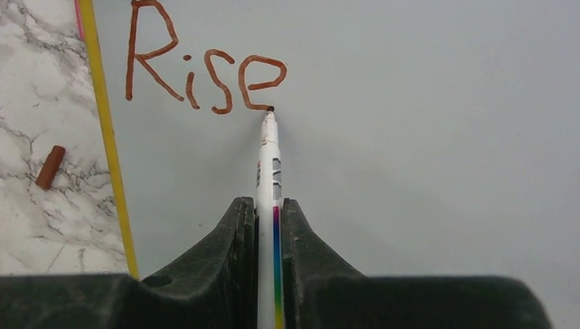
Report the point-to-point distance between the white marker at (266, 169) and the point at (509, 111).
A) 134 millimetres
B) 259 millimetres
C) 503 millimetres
A) 134 millimetres
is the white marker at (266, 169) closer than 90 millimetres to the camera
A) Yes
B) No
B) No
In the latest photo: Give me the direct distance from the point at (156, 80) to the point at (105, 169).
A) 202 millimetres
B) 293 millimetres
A) 202 millimetres
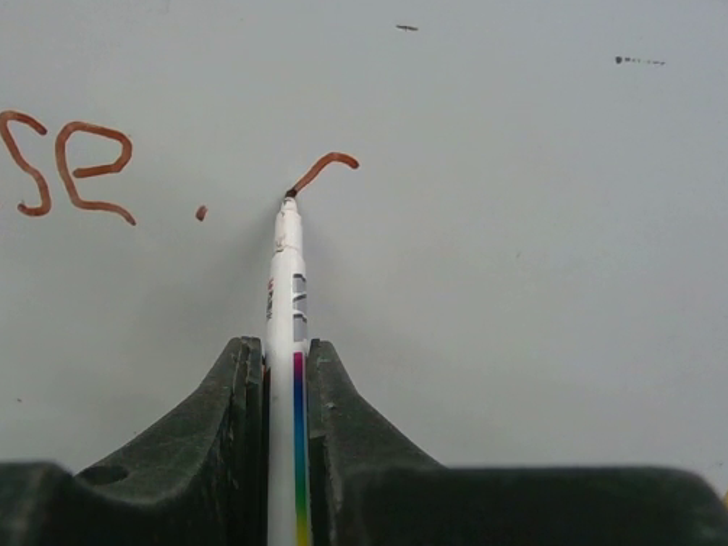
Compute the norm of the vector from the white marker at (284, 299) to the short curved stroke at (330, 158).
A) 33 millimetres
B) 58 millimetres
B) 58 millimetres
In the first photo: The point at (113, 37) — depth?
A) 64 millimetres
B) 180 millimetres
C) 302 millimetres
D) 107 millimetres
B) 180 millimetres
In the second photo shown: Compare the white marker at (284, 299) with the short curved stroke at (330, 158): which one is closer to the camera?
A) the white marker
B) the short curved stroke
A) the white marker
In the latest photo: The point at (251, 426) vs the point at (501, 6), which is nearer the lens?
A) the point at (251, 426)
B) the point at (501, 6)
A) the point at (251, 426)
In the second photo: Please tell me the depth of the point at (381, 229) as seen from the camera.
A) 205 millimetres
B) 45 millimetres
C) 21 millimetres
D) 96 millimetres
A) 205 millimetres
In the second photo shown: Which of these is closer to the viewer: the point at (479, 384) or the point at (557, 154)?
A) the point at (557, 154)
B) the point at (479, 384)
A) the point at (557, 154)
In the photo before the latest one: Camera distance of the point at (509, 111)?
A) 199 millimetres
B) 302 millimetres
A) 199 millimetres
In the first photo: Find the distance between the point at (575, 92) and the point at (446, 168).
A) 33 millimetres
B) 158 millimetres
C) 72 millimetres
C) 72 millimetres
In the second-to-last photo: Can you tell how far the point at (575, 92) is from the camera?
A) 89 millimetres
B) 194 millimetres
B) 194 millimetres
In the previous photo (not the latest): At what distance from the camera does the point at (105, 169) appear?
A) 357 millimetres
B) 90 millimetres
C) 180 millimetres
A) 357 millimetres
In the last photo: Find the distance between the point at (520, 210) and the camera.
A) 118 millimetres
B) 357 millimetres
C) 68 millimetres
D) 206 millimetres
D) 206 millimetres
